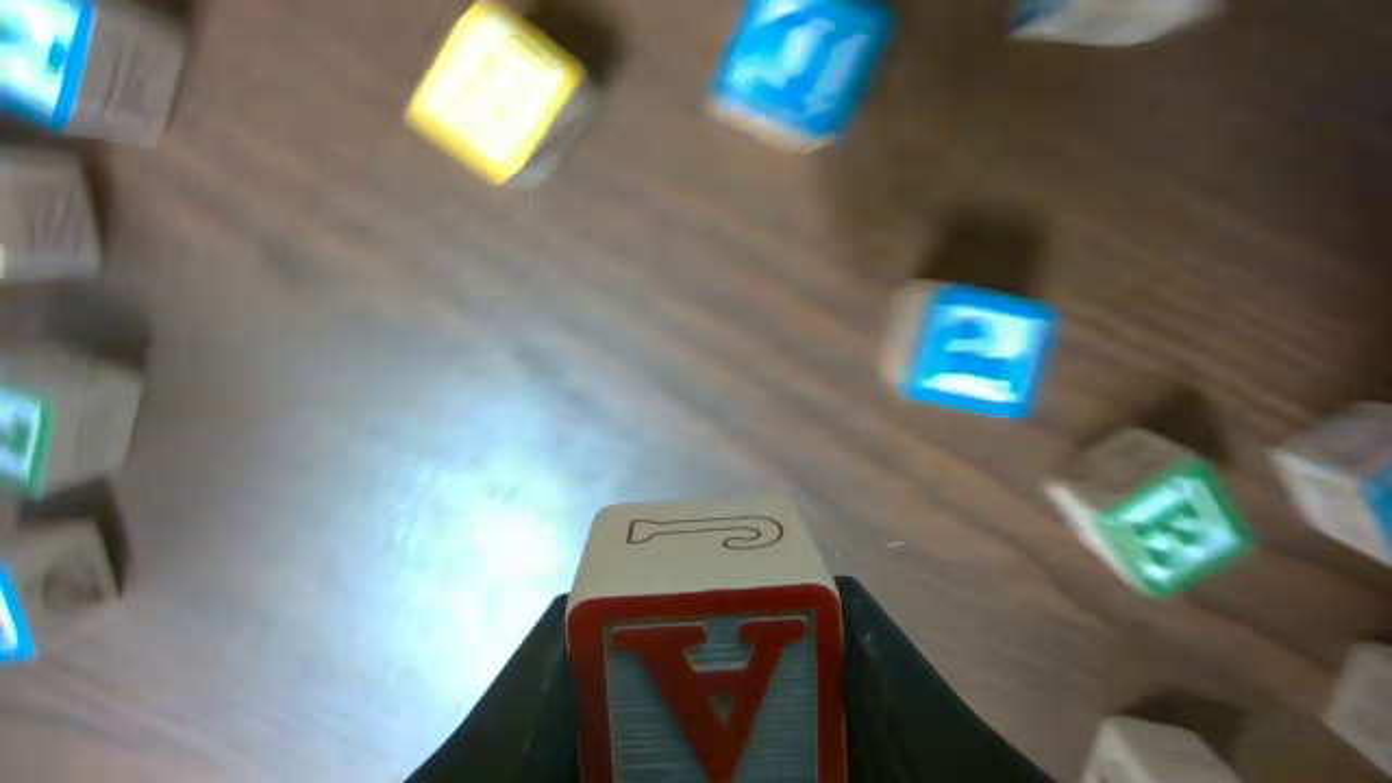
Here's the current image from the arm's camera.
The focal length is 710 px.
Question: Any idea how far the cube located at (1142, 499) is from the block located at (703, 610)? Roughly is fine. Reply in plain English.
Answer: Measured in 3D, the distance from the cube located at (1142, 499) to the block located at (703, 610) is 0.15 meters.

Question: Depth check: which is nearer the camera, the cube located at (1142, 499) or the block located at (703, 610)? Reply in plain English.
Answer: The cube located at (1142, 499) and the block located at (703, 610) differ in depth, and the closer of them is the block.

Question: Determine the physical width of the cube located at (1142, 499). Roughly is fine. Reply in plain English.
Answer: The cube located at (1142, 499) has a width of 0.04 meters.

